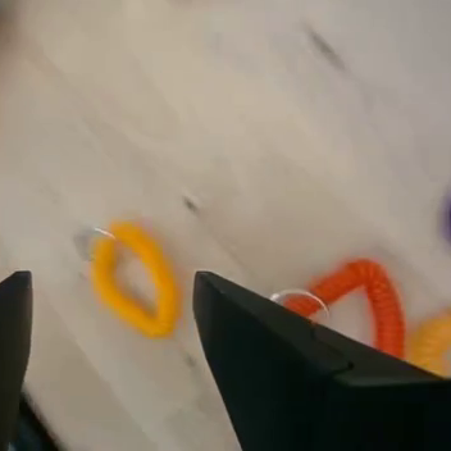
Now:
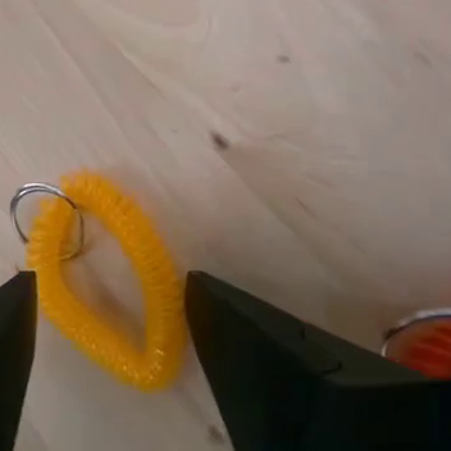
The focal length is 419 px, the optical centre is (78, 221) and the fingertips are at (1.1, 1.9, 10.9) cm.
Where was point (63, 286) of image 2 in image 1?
[110, 285]
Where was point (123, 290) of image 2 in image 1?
[144, 286]
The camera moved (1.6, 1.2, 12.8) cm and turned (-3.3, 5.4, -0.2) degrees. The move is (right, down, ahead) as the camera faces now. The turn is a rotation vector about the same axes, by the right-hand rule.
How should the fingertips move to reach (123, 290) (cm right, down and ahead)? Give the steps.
Same point in image 1: (144, 286)
Lens distortion: too large to triangulate
Depth ~ 9.1 cm
Right of the camera = (x - centre x) * depth / focal length = (123 - 78) * 9.1 / 419 = 1.0 cm
Down from the camera = (y - centre y) * depth / focal length = (290 - 221) * 9.1 / 419 = 1.5 cm
From the fingertips = (right, down, depth) - fingertips = (1.0, 1.5, 9.1) - (1.1, 1.9, 10.9) = (-0.1, -0.4, -1.8) cm
Is that point where the fingertips would close? yes
